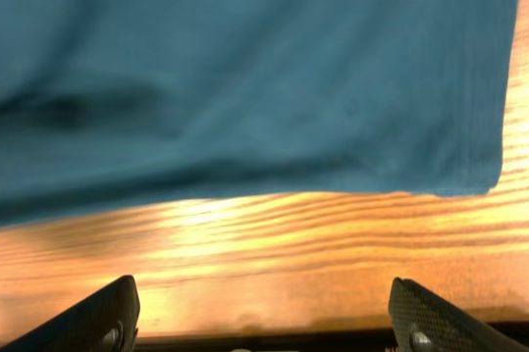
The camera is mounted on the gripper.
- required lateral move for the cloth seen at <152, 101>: Left
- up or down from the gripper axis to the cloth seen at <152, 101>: Up
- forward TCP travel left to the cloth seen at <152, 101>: 12cm
